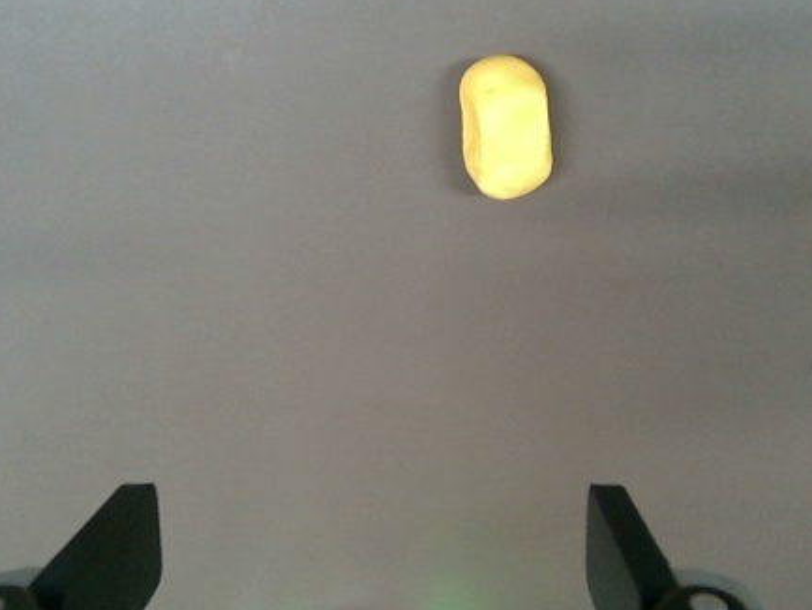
Input: 11 centimetres of clearance, enough for the oblong yellow potato near column 503, row 94? Reply YES or NO.
Output: YES
Input: length the oblong yellow potato near column 503, row 94 please
Answer in a sentence.
Output: It measures roughly 9.1 centimetres.
Input: distance camera the oblong yellow potato near column 503, row 94
Tell me briefly.
Output: Approximately 45.5 centimetres.
